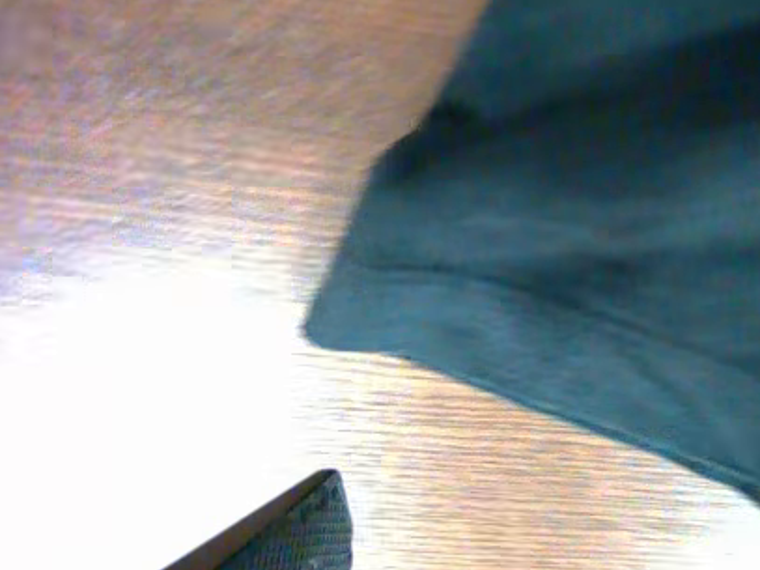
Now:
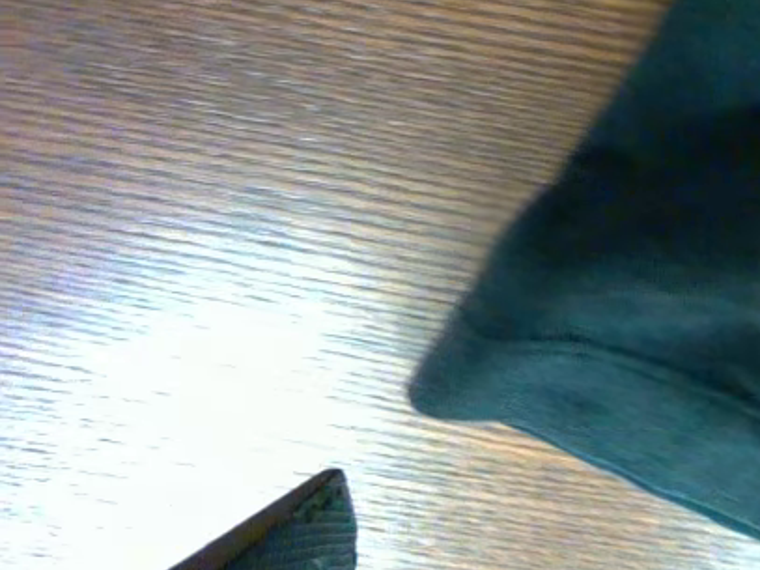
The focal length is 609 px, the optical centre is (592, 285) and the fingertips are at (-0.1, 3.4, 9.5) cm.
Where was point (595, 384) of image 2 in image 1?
[467, 312]
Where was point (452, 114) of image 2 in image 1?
[323, 83]
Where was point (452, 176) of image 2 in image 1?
[327, 136]
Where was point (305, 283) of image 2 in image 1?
[206, 241]
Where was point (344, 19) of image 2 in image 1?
[221, 4]
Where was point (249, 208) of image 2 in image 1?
[149, 175]
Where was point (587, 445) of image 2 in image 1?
[466, 369]
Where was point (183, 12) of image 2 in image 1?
[73, 1]
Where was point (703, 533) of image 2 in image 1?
[577, 444]
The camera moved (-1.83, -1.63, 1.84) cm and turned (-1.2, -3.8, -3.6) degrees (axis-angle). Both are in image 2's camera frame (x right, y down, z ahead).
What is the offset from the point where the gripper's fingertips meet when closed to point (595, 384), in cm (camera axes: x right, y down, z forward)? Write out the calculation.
Match in image 1: (467, 312)
Lens distortion: small
Corrected for the turn = (467, 312) rotated by (1.2, 3.8, 3.6) degrees = (508, 292)
Parallax in y = 292 - 384 = -92 px
Pixels from centre = 292 - 285 = 7 px
Depth = (focal length · move down - pixels from centre · move ahead) / parallax = (609 · (-1.63) - 7 · 1.84) / (-92) = (-992.67 - 12.88) / (-92) = -1005.55 / (-92) = 10.9 cm
Right of the camera = (x - centre x) · depth / focal length = (595 - 592) · 10.9 / 609 = 0.1 cm
Down from the camera = (y - centre y) · depth / focal length = (384 - 285) · 10.9 / 609 = 1.8 cm
Offset = (right, down, depth) - fingertips = (0.1, 1.8, 10.9) - (-0.1, 3.4, 9.5) = (0.2, -1.6, 1.4) cm
Would closing now pinch that exact spot? no
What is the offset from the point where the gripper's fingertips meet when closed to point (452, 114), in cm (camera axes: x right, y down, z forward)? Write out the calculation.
Match in image 1: (323, 83)
Lens distortion: small
Corrected for the turn = (323, 83) rotated by (1.2, 3.8, 3.6) degrees = (381, 59)
Parallax in x = 381 - 452 = -71 px
Pixels from centre = 381 - 592 = -211 px
Depth = (focal length · move right - pixels from centre · move ahead) / parallax = (609 · (-1.83) - (-211) · 1.84) / (-71) = (-1114.47 - (-388.24)) / (-71) = -726.23 / (-71) = 10.2 cm
Right of the camera = (x - centre x) · depth / focal length = (452 - 592) · 10.2 / 609 = -2.3 cm
Down from the camera = (y - centre y) · depth / focal length = (114 - 285) · 10.2 / 609 = -2.9 cm
Offset = (right, down, depth) - fingertips = (-2.3, -2.9, 10.2) - (-0.1, 3.4, 9.5) = (-2.2, -6.3, 0.7) cm
Would closing now pinch that exact spot? no
